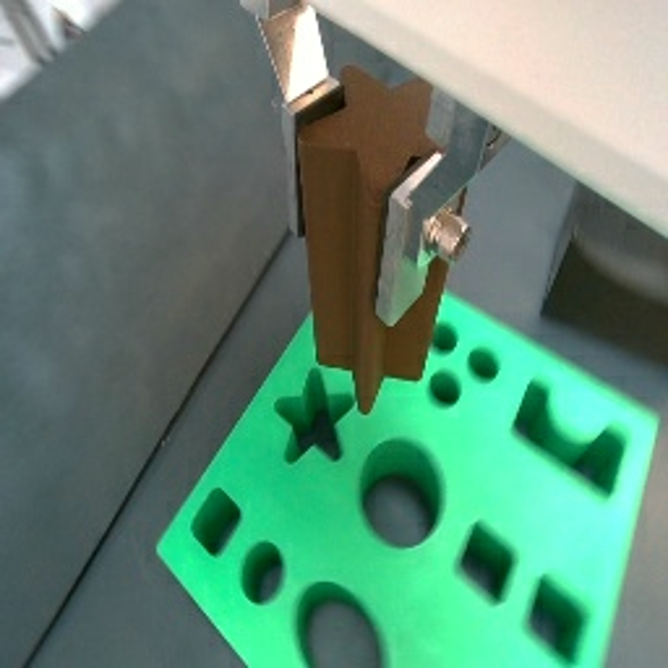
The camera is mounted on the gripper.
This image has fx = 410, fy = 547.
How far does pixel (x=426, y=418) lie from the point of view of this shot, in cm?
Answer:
It's roughly 27.2 cm from the lens.
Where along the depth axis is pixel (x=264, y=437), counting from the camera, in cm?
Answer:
Maybe 27.8 cm.
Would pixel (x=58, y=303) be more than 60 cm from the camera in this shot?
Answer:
No
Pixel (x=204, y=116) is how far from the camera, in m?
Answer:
0.373 m, roughly.
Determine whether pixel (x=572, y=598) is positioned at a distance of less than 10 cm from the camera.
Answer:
No
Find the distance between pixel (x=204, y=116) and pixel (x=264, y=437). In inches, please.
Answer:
That's roughly 9.2 in.
